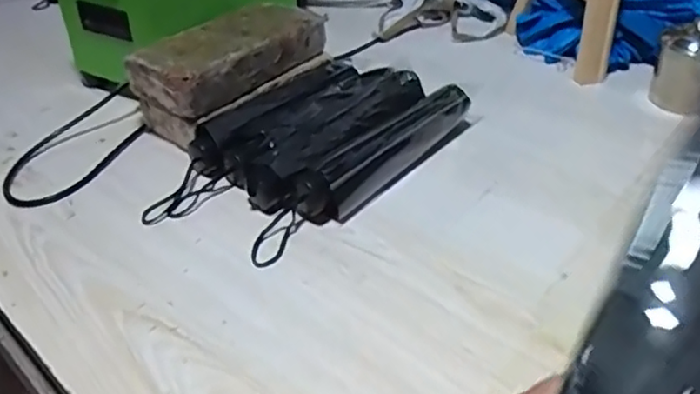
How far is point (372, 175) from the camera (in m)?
0.600
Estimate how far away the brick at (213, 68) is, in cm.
75.2
